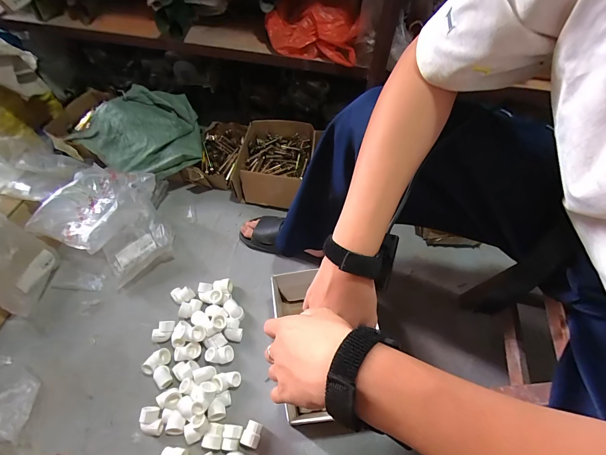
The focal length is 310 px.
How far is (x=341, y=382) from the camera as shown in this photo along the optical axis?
0.655 ft

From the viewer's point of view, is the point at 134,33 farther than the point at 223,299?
Yes

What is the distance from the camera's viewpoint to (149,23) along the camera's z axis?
860 millimetres

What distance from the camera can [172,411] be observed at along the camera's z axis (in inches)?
23.83

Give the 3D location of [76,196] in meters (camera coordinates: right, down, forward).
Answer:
(-0.545, -0.074, 0.736)

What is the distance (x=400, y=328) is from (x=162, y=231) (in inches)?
24.92

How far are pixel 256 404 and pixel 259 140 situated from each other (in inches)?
28.15

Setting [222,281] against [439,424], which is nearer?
[439,424]

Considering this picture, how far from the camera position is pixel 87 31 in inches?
34.14

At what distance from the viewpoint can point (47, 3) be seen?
2.689ft

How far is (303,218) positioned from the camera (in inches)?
24.22

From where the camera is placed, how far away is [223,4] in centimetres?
83.1

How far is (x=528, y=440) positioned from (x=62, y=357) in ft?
2.78

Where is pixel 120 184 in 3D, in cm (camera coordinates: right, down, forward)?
(-46.3, -10.8, 77.4)

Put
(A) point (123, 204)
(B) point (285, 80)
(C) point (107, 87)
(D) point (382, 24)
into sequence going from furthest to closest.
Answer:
(C) point (107, 87) > (B) point (285, 80) > (A) point (123, 204) > (D) point (382, 24)

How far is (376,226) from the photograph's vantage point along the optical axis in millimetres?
326

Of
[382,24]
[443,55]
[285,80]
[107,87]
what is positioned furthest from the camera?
[107,87]

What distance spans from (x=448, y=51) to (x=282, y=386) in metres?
0.34

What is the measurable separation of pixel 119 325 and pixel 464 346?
2.614 feet

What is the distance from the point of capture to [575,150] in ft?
0.81

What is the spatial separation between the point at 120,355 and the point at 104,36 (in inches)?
33.52

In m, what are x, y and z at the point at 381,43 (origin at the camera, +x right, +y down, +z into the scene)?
(0.185, -0.433, 0.719)

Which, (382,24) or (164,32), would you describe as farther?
(164,32)
